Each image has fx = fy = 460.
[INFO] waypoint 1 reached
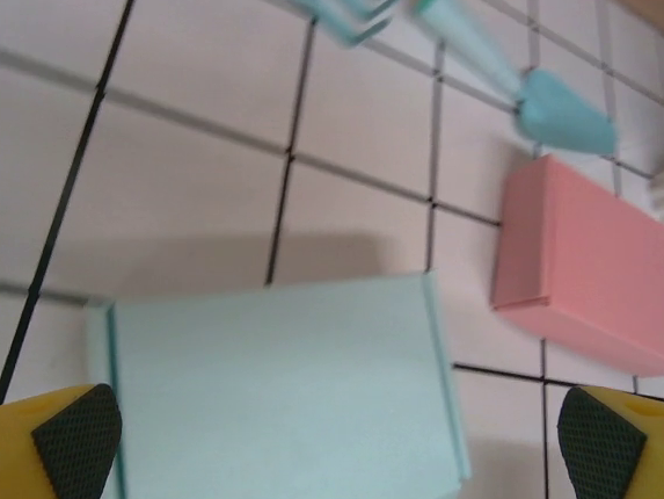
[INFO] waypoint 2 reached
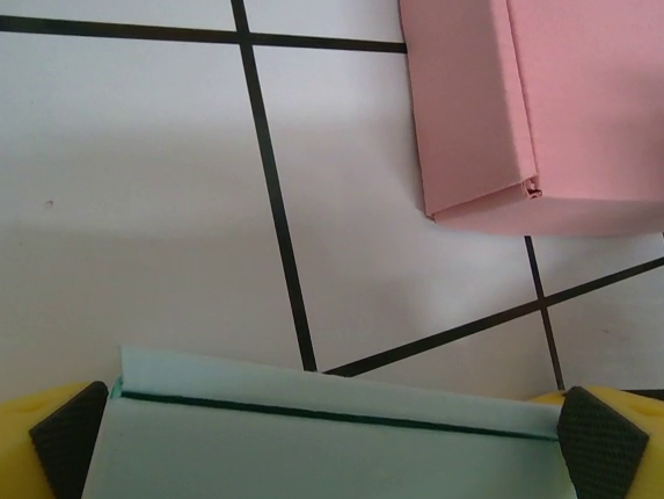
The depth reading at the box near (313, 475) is 8.4 centimeters.
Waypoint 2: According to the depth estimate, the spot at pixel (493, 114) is 12.2 centimeters from the camera.
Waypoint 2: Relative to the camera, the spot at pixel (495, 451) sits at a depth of 10.0 centimeters.
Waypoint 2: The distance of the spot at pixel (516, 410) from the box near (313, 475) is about 5.0 centimeters.
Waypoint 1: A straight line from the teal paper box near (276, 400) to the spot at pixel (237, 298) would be 4.3 centimeters long.
